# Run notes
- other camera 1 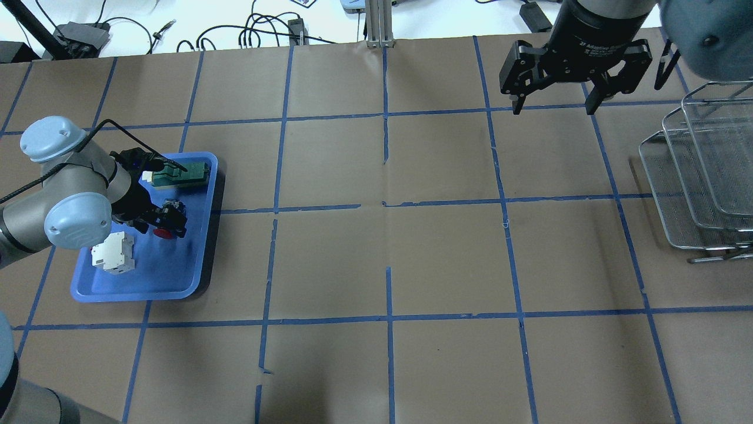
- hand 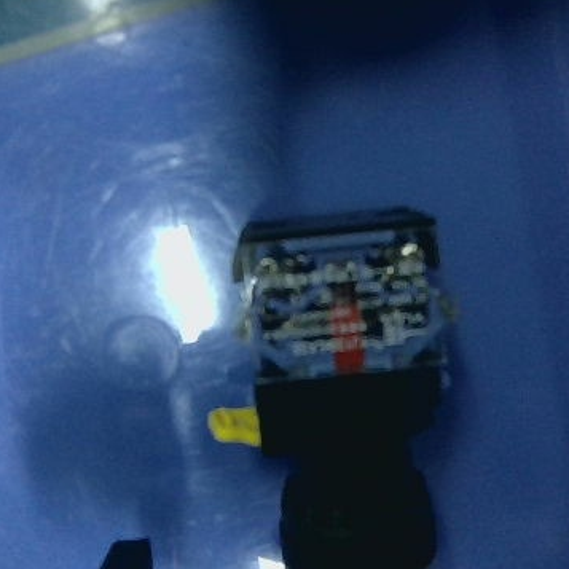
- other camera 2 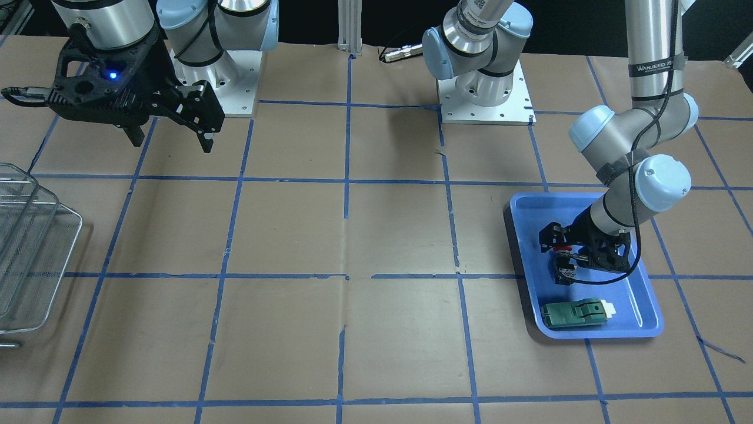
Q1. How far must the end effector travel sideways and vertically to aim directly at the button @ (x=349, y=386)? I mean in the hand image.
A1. left: 5 millimeters, up: 45 millimeters

